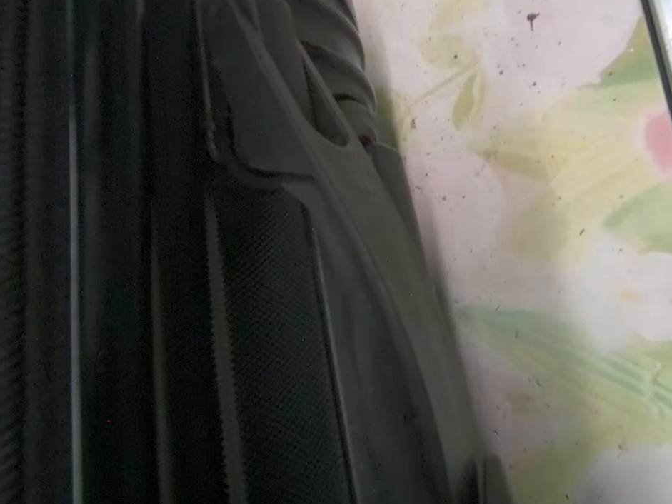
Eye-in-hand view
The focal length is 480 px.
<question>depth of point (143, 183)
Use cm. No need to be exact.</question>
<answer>13 cm.</answer>
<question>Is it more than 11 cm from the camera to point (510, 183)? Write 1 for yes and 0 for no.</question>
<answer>1</answer>
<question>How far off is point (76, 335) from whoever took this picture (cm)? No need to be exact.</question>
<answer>11 cm.</answer>
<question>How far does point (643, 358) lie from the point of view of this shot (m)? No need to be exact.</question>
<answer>0.16 m.</answer>
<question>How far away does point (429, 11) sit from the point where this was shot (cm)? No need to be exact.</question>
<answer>23 cm.</answer>
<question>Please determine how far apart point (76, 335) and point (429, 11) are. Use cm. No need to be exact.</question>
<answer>20 cm.</answer>
